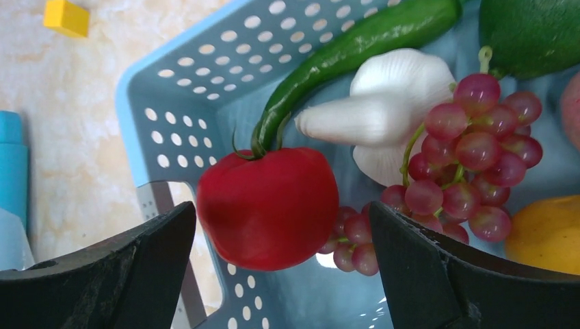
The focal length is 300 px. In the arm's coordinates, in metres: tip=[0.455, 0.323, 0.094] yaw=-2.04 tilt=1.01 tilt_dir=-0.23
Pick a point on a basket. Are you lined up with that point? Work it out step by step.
Basket: pixel (194, 92)
Going straight down, the gripper lands at: (282, 207)
Gap right in the image ≈ -0.073 m
Gap up in the image ≈ 0.075 m
Image right, in the arm's axes = (cos(yaw), sin(yaw)) = (cos(-2.04), sin(-2.04)) = (-0.452, -0.892)
Image up, in the arm's axes = (-sin(yaw), cos(yaw)) = (0.892, -0.452)
Move = gap right × image right + gap up × image up = -0.073 × (-0.452, -0.892) + 0.075 × (0.892, -0.452) = (0.100, 0.031) m
New position = tip + move = (0.455, 0.323) + (0.100, 0.031) = (0.555, 0.354) m
Distance to move = √(0.100² + 0.031²) = 0.105 m
Lined up (within 0.02 m)? 0.105 ≥ 0.02, so no
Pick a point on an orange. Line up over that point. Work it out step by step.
Orange: pixel (542, 241)
Going straight down, the gripper lands at: (282, 207)
Gap right in the image ≈ 0.119 m
Gap up in the image ≈ -0.016 m
Image right, in the arm's axes = (cos(yaw), sin(yaw)) = (cos(-2.04), sin(-2.04)) = (-0.452, -0.892)
Image up, in the arm's axes = (-sin(yaw), cos(yaw)) = (0.892, -0.452)
Move = gap right × image right + gap up × image up = 0.119 × (-0.452, -0.892) + (-0.016) × (0.892, -0.452) = (-0.068, -0.099) m
New position = tip + move = (0.455, 0.323) + (-0.068, -0.099) = (0.387, 0.224) m
Distance to move = √((-0.068)² + (-0.099)²) = 0.120 m
Lined up before the move (within 0.02 m)? 0.120 ≥ 0.02, so no
